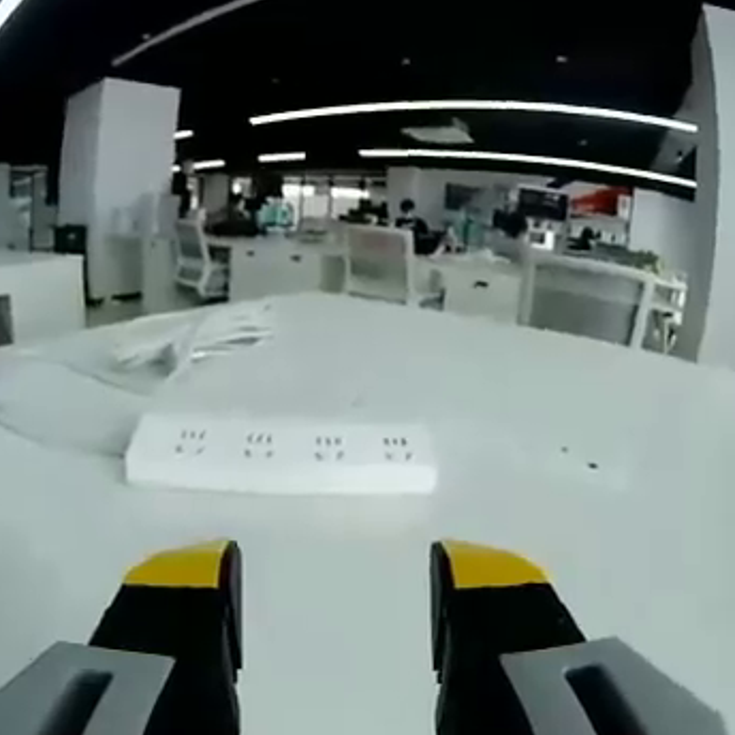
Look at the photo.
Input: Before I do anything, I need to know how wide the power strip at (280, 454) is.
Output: 50 mm
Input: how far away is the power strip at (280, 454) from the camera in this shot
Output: 281 mm
